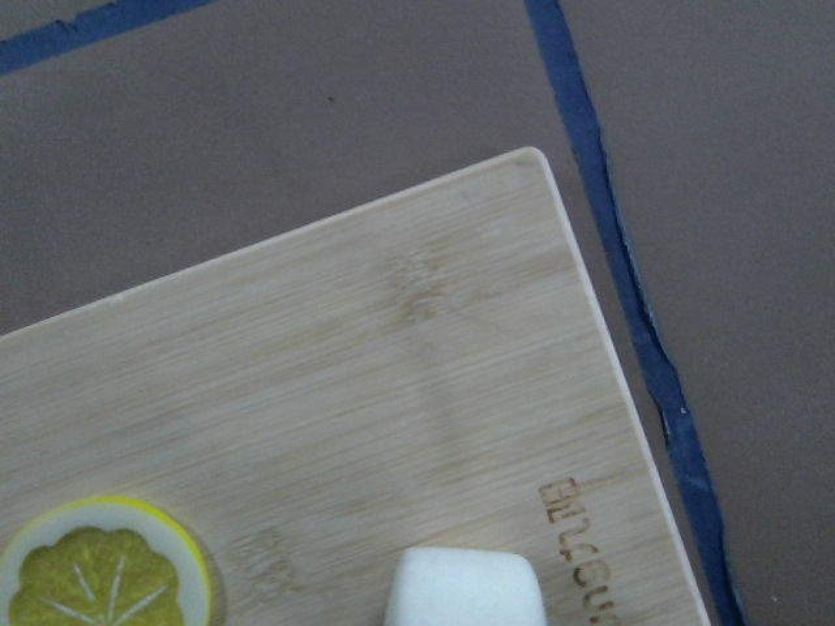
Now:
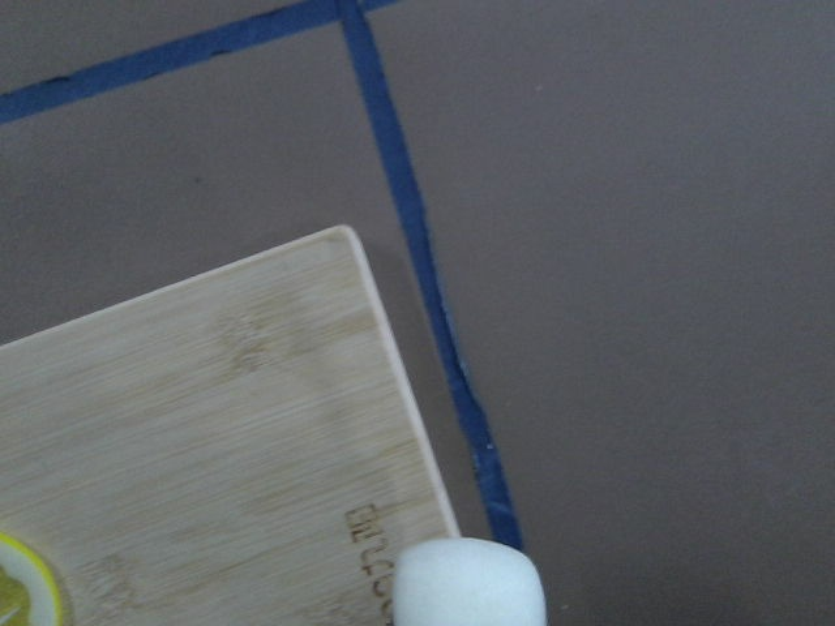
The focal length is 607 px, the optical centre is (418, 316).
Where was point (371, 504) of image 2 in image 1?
[570, 477]
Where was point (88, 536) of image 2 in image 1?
[240, 507]
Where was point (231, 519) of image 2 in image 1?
[404, 491]
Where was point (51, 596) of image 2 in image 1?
[201, 574]
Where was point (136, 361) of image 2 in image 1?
[292, 307]
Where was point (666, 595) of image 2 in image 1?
out of view
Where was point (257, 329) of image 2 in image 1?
[433, 269]
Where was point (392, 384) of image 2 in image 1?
[594, 335]
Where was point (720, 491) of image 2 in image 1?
out of view
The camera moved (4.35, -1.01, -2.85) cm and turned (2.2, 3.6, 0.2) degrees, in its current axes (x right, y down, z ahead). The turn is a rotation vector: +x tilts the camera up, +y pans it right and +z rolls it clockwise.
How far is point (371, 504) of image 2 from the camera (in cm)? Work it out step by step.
In image 1: (570, 477)
Lens distortion: small
Without the rotation = (570, 477) rotated by (-2.2, -3.6, -0.2) degrees = (532, 499)
Parallax in x = 532 - 371 = 161 px
Pixels from centre = 532 - 418 = 114 px
Depth = (focal length · move right - pixels from centre · move ahead) / parallax = (607 · 4.35 - 114 · (-2.85)) / 161 = (2640.45 - (-324.9)) / 161 = 2965.35 / 161 = 18.4 cm
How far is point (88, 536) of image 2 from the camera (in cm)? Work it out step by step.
In image 1: (240, 507)
Lens distortion: small
Without the rotation = (240, 507) rotated by (-2.2, -3.6, -0.2) degrees = (196, 538)
Parallax in x = 196 - 88 = 108 px
Pixels from centre = 196 - 418 = -222 px
Depth = (focal length · move right - pixels from centre · move ahead) / parallax = (607 · 4.35 - (-222) · (-2.85)) / 108 = (2640.45 - 632.7) / 108 = 2007.75 / 108 = 18.6 cm
